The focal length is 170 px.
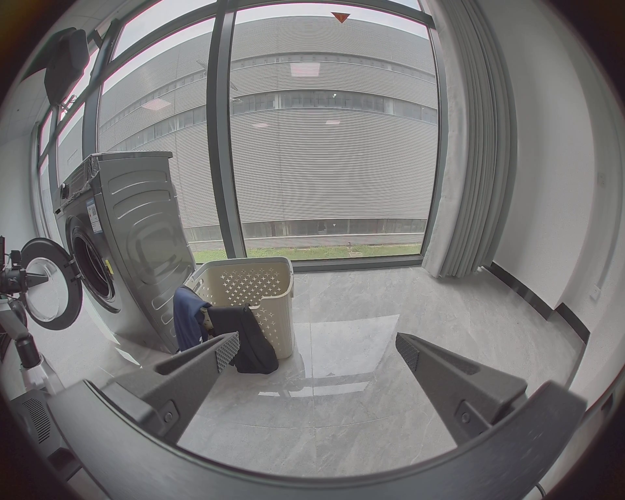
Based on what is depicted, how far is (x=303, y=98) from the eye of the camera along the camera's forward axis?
2.567 feet

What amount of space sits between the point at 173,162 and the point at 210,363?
1378mm

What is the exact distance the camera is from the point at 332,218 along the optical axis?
1.136m

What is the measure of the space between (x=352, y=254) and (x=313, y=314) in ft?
1.987

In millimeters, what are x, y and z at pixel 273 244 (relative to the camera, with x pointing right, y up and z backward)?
(-287, 34, -1191)

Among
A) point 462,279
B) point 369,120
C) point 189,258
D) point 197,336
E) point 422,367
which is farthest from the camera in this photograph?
point 462,279

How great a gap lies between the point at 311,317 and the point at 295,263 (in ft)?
1.604

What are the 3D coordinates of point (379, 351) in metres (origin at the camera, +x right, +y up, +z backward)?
(0.280, -0.430, -0.619)

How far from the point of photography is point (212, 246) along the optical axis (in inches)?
45.90

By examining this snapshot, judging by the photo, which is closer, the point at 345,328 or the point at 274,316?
the point at 274,316

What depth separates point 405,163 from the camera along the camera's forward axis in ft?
3.229

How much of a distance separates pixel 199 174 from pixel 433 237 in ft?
5.330

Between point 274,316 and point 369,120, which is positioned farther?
point 369,120

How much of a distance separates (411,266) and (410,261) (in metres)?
0.039

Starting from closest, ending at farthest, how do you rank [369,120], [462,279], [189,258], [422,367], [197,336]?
[422,367], [197,336], [189,258], [369,120], [462,279]

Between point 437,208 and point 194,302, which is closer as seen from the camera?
point 194,302

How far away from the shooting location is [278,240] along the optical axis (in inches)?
46.46

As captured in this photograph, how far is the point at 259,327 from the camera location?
1.547 ft

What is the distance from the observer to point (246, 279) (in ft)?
2.260

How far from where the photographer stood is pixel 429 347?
0.231ft

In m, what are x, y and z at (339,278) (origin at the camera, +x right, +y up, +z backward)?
(0.176, -0.197, -1.124)

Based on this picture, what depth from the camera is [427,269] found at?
3.552 feet

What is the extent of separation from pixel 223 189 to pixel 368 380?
114.7 cm
